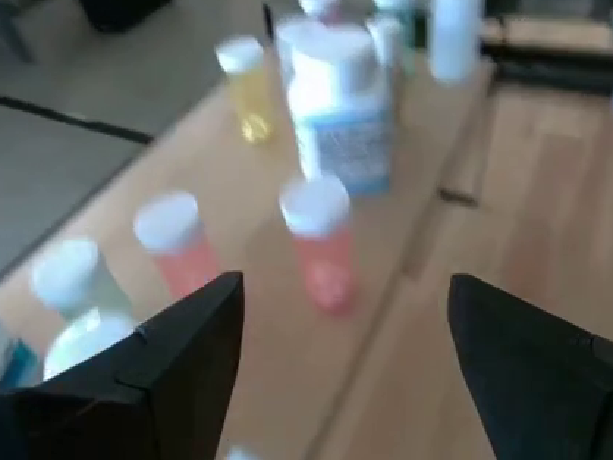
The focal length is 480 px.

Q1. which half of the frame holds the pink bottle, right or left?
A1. left

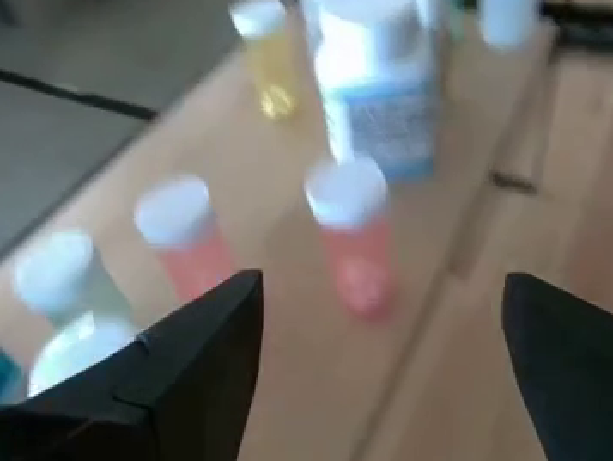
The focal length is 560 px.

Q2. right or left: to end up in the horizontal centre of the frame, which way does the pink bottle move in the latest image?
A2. right

